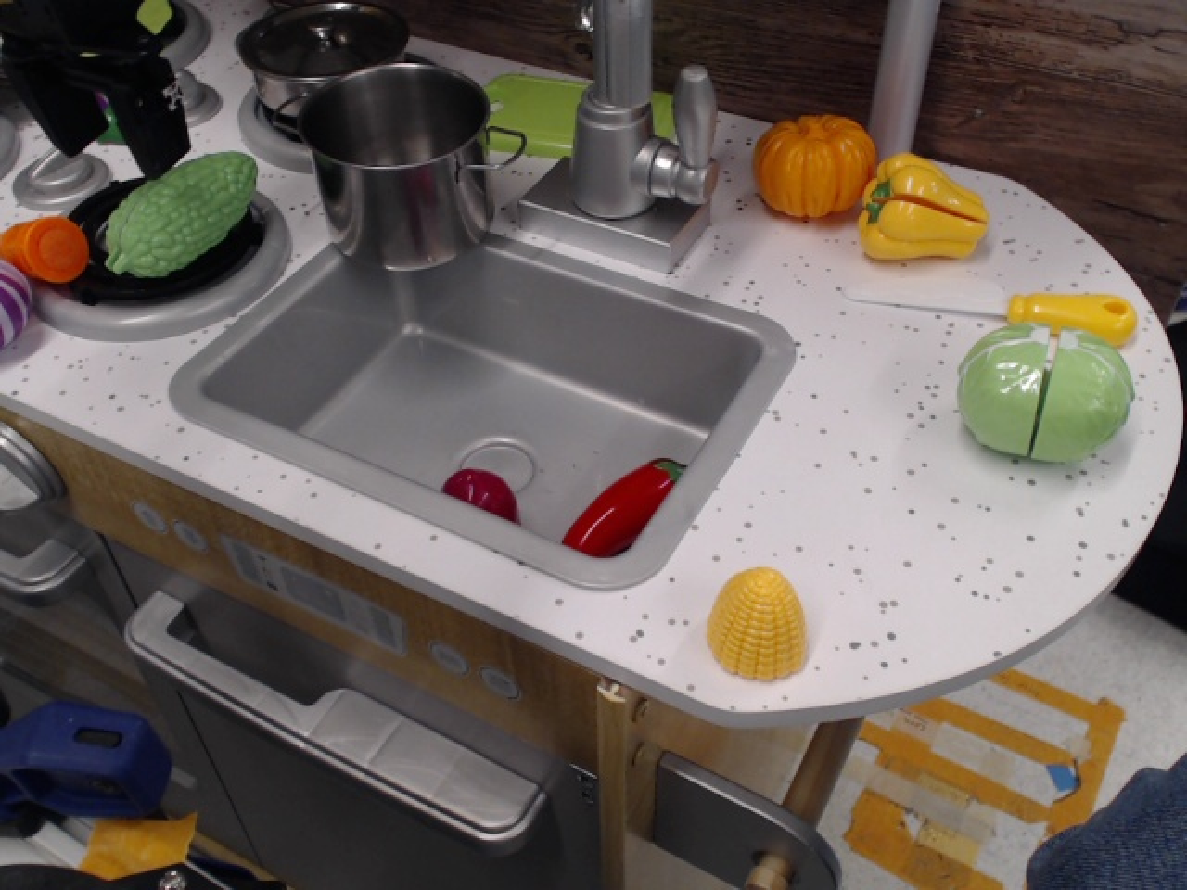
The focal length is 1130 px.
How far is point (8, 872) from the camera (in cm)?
26.5
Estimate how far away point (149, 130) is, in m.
0.497
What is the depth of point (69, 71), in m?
0.506
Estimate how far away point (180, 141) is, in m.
0.526
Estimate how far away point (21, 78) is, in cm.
51.1
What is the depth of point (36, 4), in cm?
47.1
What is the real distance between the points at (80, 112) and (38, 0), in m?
0.078
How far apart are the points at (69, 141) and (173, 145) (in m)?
0.059
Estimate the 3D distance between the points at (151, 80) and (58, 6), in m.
0.044
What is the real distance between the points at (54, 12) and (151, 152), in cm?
6.7
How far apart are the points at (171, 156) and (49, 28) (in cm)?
7.1
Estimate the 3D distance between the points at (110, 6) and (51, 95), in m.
0.061
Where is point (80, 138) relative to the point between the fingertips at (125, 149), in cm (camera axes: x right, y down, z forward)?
-2.4, -0.7, 0.7
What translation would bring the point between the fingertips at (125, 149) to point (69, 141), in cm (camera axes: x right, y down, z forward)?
-2.7, -0.4, 0.2
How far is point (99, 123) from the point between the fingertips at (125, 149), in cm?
2.8
